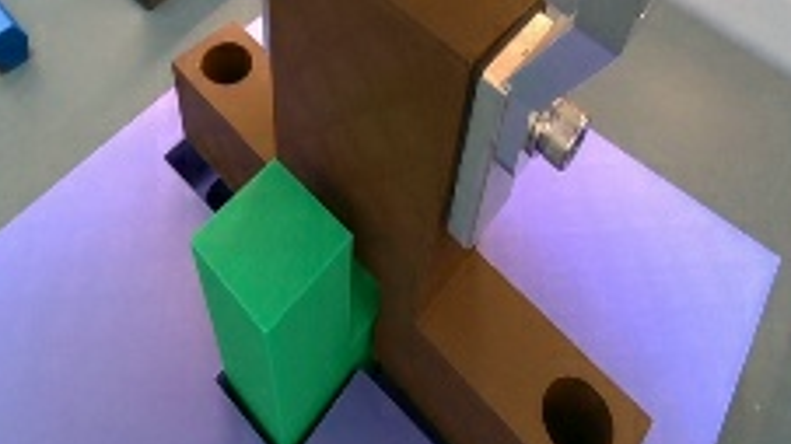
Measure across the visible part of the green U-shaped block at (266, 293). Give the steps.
True size ≈ 6.1 cm
Endpoints: (205, 229), (345, 376)
Size in the image = sqrt((345 - 205)^2 + (376 - 229)^2) = 203 px
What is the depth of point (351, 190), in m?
0.157
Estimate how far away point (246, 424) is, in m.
0.174
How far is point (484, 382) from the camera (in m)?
0.155
